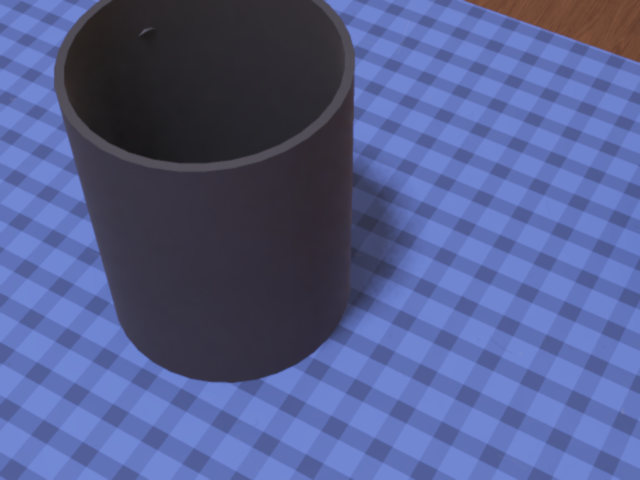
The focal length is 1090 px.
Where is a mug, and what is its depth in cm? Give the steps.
Location: (224, 228)
Edge pixels: (83, 191), (351, 191)
Span in the image = 351 - 83 = 268 px
Physical span ~ 8.6 cm
Depth = focal length * physical span / span in the image = 1090 * 8.6 / 268 = 35.0 cm
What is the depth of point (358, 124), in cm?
47.1
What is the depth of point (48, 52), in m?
0.50
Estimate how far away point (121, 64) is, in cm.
36.9
